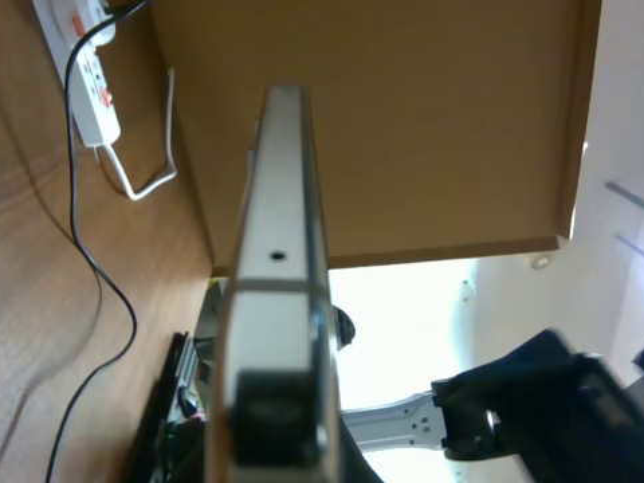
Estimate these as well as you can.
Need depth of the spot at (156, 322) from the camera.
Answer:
600 millimetres
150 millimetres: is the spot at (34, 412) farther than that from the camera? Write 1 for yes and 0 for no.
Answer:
1
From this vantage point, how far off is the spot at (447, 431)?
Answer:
516 millimetres
